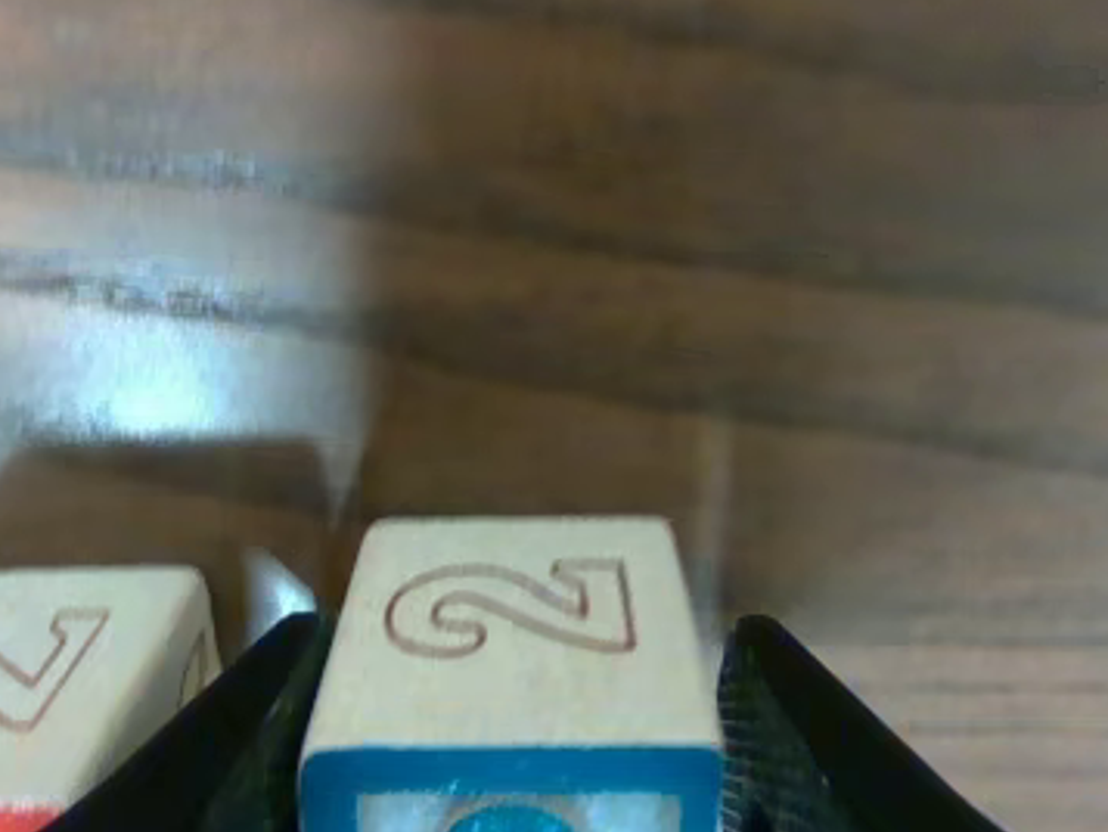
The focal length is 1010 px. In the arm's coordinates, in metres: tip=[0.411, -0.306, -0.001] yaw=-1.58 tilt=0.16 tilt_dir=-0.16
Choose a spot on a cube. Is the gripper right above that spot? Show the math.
Cube: at (516, 724)
Where the gripper would land: (509, 668)
Gap right in the picture: about 0.000 m
Gap up in the picture: about 0.011 m, ignoring height (the point only appears below the landing spot because of the viewpoint)
Picture right, in the arm's axes = (cos(yaw), sin(yaw)) = (cos(-1.58), sin(-1.58)) = (-0.009, -1.000)
Picture up, in the arm's axes = (-sin(yaw), cos(yaw)) = (1.000, -0.009)
Move = gap right * picture right + gap up * picture up = 0.000 * (-0.009, -1.000) + 0.011 * (1.000, -0.009) = (0.011, 0.000) m
New position = tip + move = (0.411, -0.306) + (0.011, 0.000) = (0.422, -0.306) m
Length of the move = sqrt(0.011^2 + 0.000^2) = 0.011 m
Lined up (within 0.02 m)? 0.011 < 0.02, so yes
